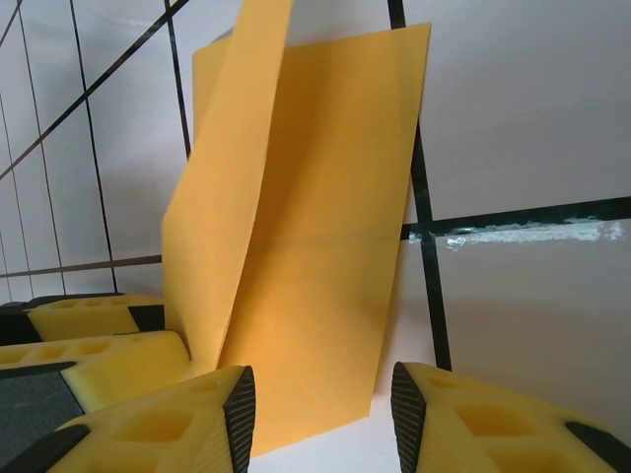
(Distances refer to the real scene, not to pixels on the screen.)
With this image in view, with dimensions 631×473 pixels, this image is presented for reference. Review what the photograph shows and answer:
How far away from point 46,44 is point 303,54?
244 mm

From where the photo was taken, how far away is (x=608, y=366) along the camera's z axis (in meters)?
0.074

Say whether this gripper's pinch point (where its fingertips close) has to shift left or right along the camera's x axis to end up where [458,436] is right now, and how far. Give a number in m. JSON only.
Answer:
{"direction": "right", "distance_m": 0.020}

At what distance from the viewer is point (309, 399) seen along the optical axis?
0.128 m

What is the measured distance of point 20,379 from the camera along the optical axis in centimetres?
10.9

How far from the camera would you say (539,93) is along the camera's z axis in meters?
0.076

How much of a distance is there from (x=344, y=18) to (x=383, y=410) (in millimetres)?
109

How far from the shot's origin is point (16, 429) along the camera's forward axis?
110 millimetres

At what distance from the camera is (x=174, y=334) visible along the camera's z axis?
0.476ft

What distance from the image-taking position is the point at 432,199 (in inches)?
3.69

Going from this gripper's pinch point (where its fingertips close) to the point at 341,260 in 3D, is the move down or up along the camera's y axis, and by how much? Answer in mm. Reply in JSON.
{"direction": "up", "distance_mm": 29}

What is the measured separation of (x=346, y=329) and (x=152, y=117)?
133 millimetres

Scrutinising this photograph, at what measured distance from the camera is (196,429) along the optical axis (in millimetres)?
63

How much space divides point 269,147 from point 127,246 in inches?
5.08

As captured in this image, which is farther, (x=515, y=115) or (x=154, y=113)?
(x=154, y=113)

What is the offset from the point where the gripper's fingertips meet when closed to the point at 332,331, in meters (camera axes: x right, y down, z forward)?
(0.003, -0.007, 0.025)

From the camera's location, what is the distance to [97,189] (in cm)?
23.0

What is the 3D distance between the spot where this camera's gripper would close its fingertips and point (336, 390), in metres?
0.030

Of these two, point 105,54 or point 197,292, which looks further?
point 105,54

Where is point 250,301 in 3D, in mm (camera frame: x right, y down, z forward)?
(-22, 21, 136)

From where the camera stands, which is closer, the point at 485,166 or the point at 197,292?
the point at 485,166

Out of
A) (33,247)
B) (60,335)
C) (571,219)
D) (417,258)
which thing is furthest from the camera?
(33,247)

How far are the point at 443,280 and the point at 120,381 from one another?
0.340 feet

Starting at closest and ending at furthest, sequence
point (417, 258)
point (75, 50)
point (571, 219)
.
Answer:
point (571, 219) < point (417, 258) < point (75, 50)

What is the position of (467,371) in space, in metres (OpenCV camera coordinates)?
(0.037, 0.031, 0.093)

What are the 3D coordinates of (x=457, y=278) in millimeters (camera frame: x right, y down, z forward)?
(34, 9, 92)

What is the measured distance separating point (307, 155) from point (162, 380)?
93mm
